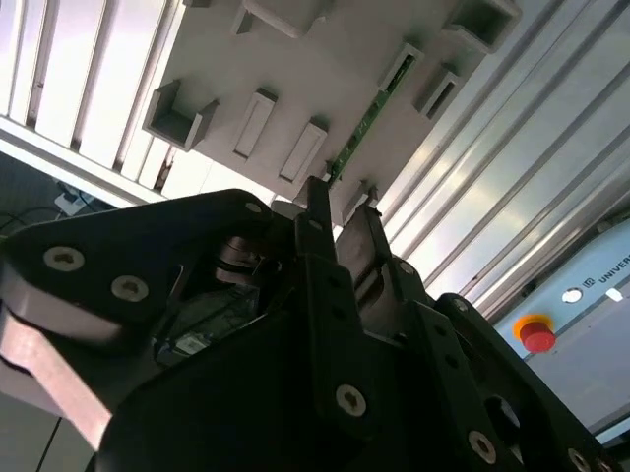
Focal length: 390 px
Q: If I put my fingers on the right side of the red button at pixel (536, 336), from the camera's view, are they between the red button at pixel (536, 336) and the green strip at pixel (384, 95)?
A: No
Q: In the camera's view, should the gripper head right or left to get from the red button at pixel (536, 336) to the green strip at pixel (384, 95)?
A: Left
